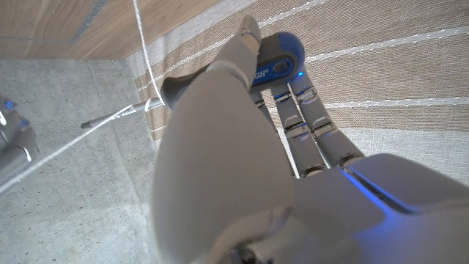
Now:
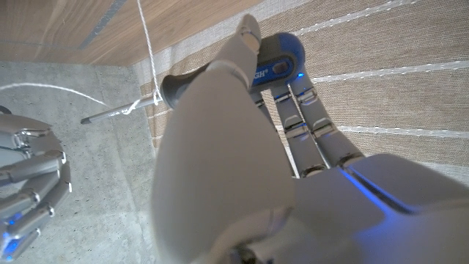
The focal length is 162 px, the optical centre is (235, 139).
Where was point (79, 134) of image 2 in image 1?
[77, 130]
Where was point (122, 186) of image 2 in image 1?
[124, 180]
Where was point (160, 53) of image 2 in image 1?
[153, 43]
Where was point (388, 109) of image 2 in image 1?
[378, 83]
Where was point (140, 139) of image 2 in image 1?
[138, 133]
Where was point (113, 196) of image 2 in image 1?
[116, 189]
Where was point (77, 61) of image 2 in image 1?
[69, 56]
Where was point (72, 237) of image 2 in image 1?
[80, 231]
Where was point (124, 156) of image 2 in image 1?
[124, 150]
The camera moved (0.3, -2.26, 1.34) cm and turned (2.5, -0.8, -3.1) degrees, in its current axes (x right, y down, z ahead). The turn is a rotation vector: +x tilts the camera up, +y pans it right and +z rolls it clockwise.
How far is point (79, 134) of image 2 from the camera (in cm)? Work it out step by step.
Match in image 1: (77, 130)
Lens distortion: small
Without the rotation = (77, 130) rotated by (-2.5, 0.8, 3.1) degrees = (82, 129)
Parallax in y = 129 - 134 = -5 px, too small to triangulate
Depth by eye ≈ 72.9 cm
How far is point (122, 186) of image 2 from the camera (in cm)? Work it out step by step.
Match in image 1: (124, 180)
Lens distortion: small
Without the rotation = (124, 180) rotated by (-2.5, 0.8, 3.1) degrees = (124, 181)
Parallax in y = 181 - 186 = -5 px, too small to triangulate
Depth by eye ≈ 83.3 cm
